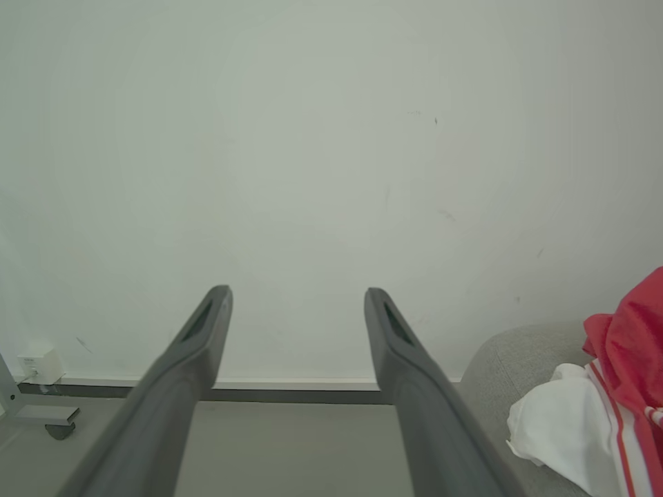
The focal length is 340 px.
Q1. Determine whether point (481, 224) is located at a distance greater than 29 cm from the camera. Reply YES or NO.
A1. YES

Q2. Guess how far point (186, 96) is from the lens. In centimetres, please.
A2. I'd estimate 60.0 cm.

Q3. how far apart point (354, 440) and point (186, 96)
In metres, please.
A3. ~0.738 m

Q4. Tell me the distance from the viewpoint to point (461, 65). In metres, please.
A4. That's 0.550 m.

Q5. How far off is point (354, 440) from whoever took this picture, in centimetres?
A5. About 66.9 cm from the camera.

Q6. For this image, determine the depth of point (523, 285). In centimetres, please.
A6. Close to 64.6 cm.

